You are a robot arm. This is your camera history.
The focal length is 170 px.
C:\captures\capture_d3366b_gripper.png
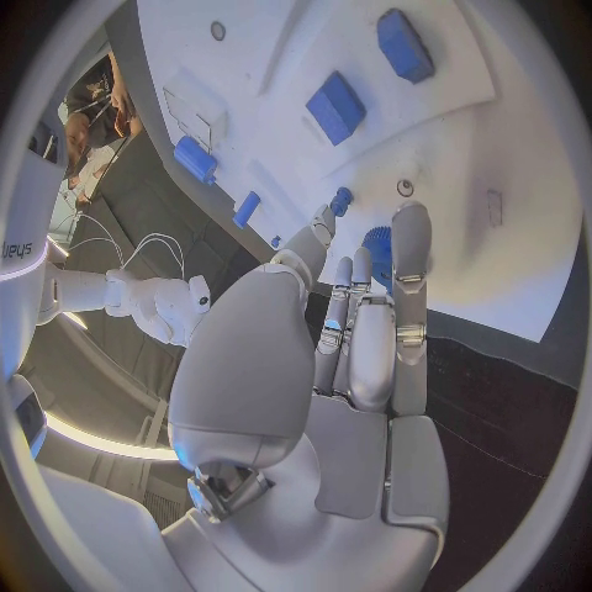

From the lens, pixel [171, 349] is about 105 centimetres away.
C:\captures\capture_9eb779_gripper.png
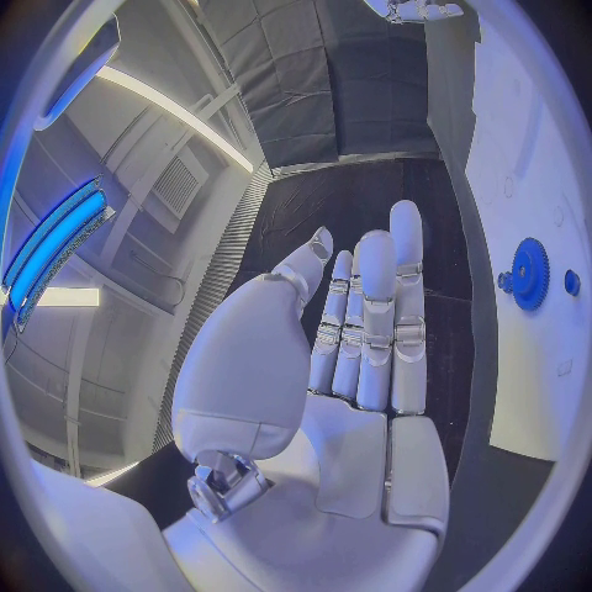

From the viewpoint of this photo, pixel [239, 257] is 119 centimetres away.
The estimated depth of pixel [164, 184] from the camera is 128 centimetres.
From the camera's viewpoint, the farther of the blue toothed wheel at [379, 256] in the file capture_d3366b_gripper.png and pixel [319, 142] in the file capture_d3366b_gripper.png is the blue toothed wheel at [379, 256] in the file capture_d3366b_gripper.png.
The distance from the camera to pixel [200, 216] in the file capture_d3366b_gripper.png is 115 centimetres.
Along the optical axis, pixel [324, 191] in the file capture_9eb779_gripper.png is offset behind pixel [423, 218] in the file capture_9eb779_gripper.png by 33 centimetres.
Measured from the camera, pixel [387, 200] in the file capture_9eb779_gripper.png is 84 centimetres away.
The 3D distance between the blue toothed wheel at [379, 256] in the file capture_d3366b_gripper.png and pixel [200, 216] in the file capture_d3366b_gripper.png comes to 143 centimetres.
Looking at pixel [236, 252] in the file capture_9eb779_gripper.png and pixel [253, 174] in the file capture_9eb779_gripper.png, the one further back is pixel [253, 174] in the file capture_9eb779_gripper.png.
